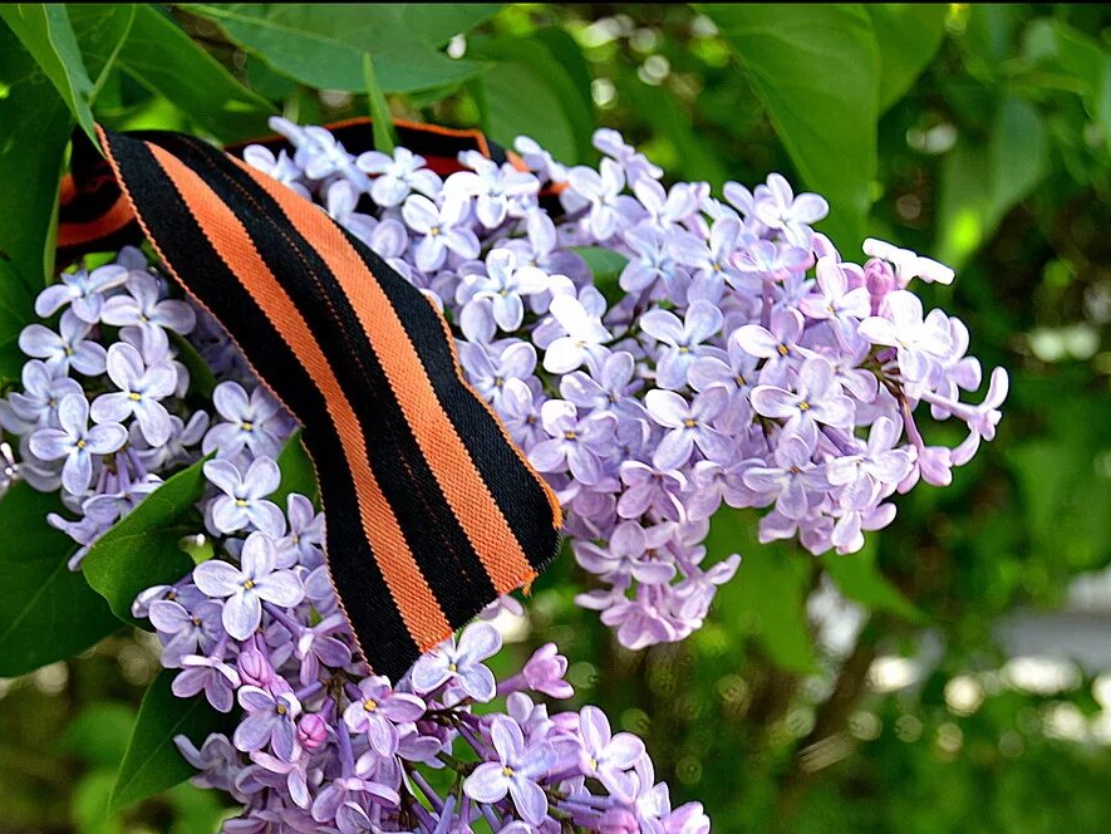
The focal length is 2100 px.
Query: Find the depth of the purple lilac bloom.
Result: 344 millimeters
